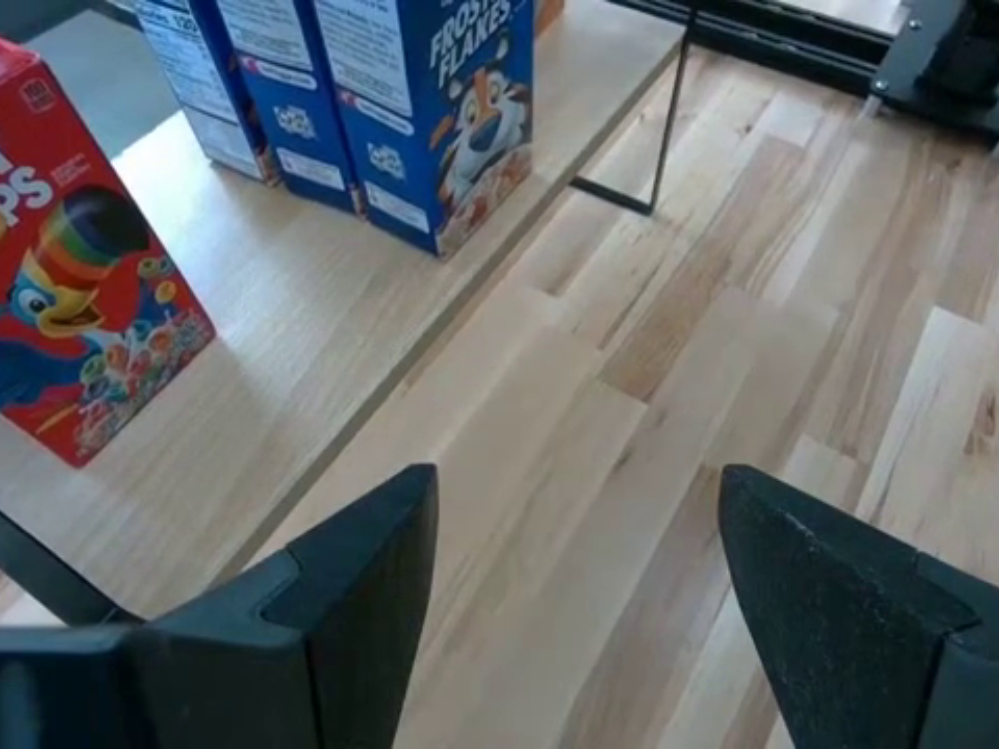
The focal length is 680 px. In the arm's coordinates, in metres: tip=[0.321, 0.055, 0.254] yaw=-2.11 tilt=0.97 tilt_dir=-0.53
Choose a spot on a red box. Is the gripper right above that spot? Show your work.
Red box: pixel (26, 298)
Spot straight below the gripper: (557, 738)
Error right in the image ≈ -0.158 m
Error up in the image ≈ 0.085 m
Image right, in the arm's axes = (cos(yaw), sin(yaw)) = (cos(-2.11), sin(-2.11)) = (-0.513, -0.858)
Image up, in the arm's axes = (-sin(yaw), cos(yaw)) = (0.858, -0.513)
Move = error right × image right + error up × image up = -0.158 × (-0.513, -0.858) + 0.085 × (0.858, -0.513) = (0.154, 0.092) m
New position = tip + move = (0.321, 0.055) + (0.154, 0.092) = (0.475, 0.147) m
Length of the move = √(0.154² + 0.092²) = 0.179 m
Lined up (within 0.02 m)? 0.179 ≥ 0.02, so no
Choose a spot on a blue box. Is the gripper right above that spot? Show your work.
Blue box: pixel (427, 55)
Spot straight below the gripper: (557, 738)
Error right in the image ≈ -0.044 m
Error up in the image ≈ 0.166 m
Image right, in the arm's axes = (cos(yaw), sin(yaw)) = (cos(-2.11), sin(-2.11)) = (-0.513, -0.858)
Image up, in the arm's axes = (-sin(yaw), cos(yaw)) = (0.858, -0.513)
Move = error right × image right + error up × image up = -0.044 × (-0.513, -0.858) + 0.166 × (0.858, -0.513) = (0.165, -0.047) m
New position = tip + move = (0.321, 0.055) + (0.165, -0.047) = (0.486, 0.008) m
Length of the move = √(0.165² + (-0.047)²) = 0.172 m
Lined up (within 0.02 m)? 0.172 ≥ 0.02, so no
